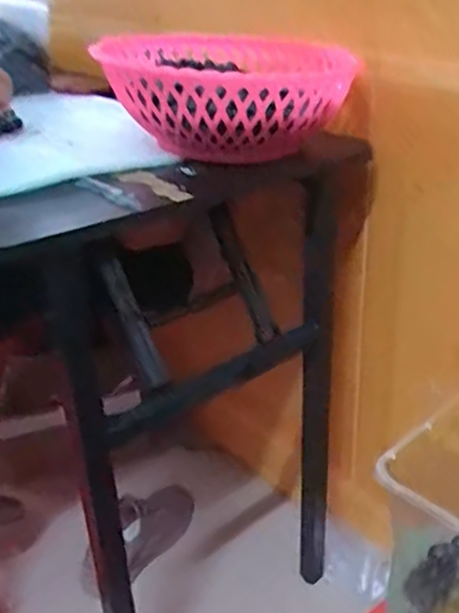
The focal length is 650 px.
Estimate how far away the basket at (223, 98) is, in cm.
83.3
